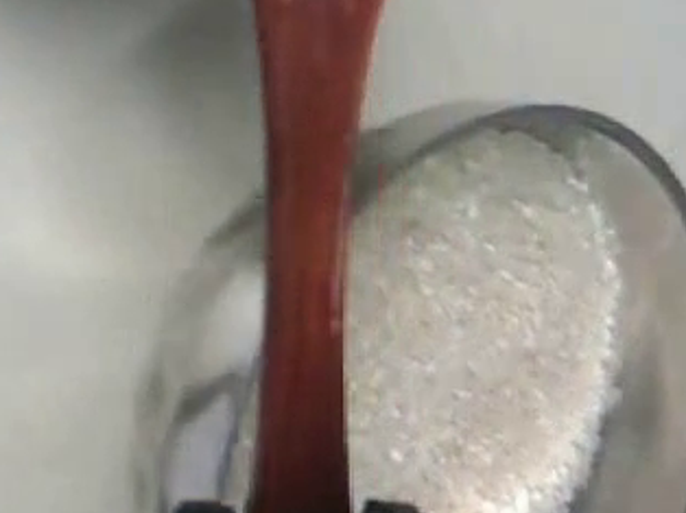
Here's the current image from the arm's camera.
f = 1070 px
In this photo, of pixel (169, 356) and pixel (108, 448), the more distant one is pixel (108, 448).
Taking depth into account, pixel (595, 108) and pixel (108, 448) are 7 inches apart.
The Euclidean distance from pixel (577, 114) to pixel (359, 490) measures 3 inches.
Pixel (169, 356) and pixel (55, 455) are 2 inches apart.
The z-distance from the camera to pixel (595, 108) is 12 inches.
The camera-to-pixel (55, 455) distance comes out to 8 inches.
